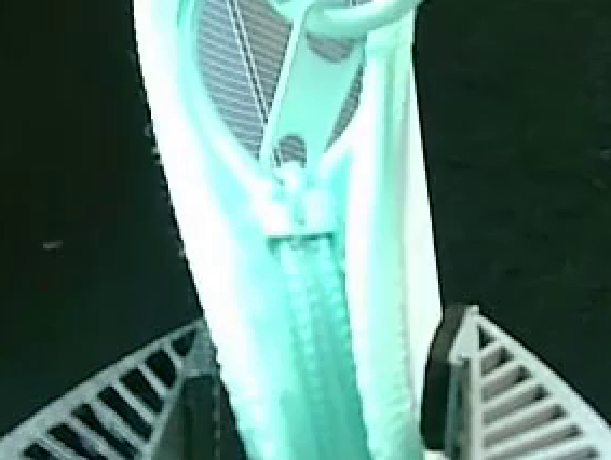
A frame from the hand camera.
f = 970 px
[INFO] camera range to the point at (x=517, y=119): 356 millimeters
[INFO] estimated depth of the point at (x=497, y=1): 375 millimeters
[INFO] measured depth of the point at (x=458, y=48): 372 millimeters
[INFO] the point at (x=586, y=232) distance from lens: 332 millimeters
